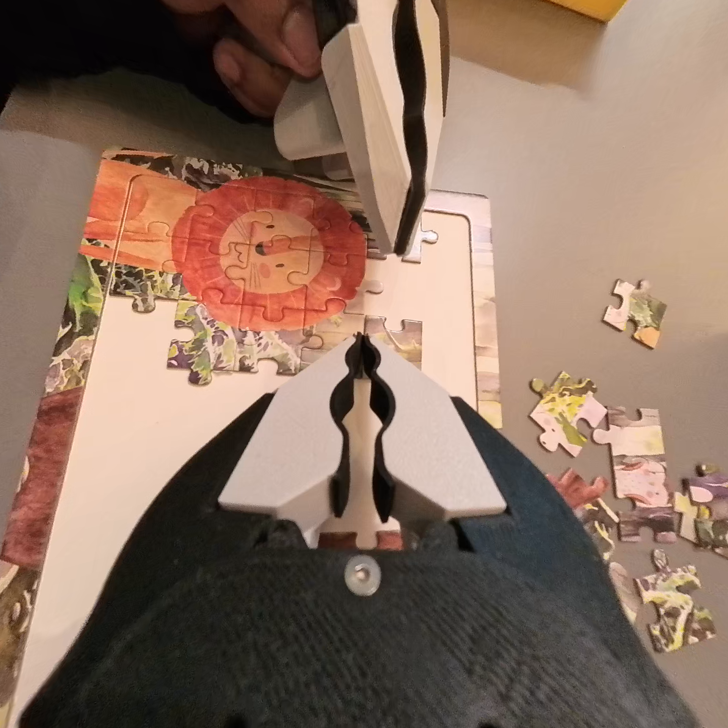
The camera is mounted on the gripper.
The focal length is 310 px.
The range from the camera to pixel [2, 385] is 13.5 centimeters.
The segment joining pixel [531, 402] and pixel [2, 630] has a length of 24.8 centimeters.
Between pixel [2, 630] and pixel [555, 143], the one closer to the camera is pixel [2, 630].
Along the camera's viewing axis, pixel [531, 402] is 16.5 centimeters out.
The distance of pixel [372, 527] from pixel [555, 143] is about 26.3 centimeters.
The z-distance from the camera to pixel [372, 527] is 14.1 centimeters.
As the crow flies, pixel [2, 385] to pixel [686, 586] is 33.7 centimeters.
